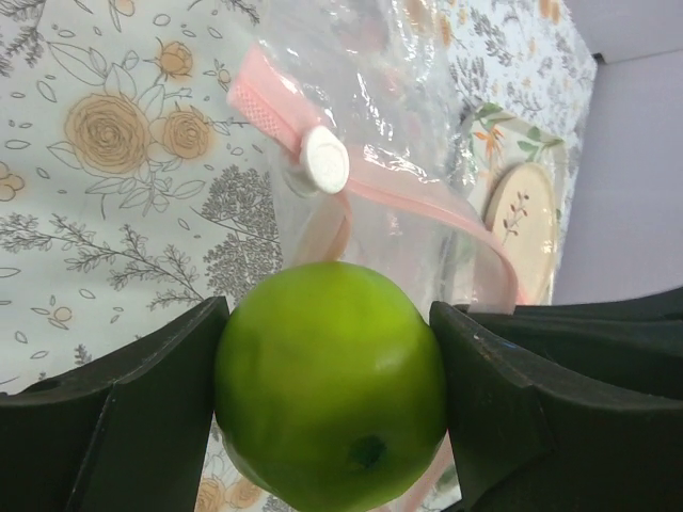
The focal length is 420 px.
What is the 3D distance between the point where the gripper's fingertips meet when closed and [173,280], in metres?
0.132

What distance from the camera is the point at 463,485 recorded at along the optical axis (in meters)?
0.111

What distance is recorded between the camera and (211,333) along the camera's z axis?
0.414ft

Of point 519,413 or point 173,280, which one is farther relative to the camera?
point 173,280

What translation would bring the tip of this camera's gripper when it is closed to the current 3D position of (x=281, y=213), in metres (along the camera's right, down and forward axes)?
(-0.035, -0.050, 0.142)

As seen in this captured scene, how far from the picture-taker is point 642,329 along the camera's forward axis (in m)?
0.138

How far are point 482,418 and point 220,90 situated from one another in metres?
0.229

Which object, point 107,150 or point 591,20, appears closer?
point 107,150

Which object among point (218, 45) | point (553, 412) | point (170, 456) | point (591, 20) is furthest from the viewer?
point (591, 20)

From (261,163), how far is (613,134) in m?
0.721

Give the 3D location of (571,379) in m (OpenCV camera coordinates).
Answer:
(0.046, 0.023, 0.080)

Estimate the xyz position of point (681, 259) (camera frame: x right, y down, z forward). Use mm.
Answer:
(540, 0, 641)

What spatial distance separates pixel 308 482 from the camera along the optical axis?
10.4cm

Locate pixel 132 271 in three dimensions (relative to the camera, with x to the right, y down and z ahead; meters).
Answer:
(-0.109, 0.006, 0.227)

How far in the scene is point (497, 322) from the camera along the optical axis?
5.77 inches

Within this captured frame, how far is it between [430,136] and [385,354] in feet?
1.102

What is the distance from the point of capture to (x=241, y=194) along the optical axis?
26.7cm

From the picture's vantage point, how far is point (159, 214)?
23.3 centimetres

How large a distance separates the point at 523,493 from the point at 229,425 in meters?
0.072

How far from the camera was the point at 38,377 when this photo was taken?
7.97 inches

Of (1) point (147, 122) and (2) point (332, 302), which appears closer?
(2) point (332, 302)

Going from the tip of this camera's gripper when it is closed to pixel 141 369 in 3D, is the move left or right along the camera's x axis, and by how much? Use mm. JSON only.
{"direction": "left", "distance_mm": 37}

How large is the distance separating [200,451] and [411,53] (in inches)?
14.14

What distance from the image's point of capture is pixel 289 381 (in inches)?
4.13

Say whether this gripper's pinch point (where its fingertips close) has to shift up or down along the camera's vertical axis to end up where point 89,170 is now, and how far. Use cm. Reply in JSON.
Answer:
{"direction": "up", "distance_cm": 6.3}

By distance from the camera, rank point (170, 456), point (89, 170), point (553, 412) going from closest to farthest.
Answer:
1. point (553, 412)
2. point (170, 456)
3. point (89, 170)

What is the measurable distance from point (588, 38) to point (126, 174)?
786mm
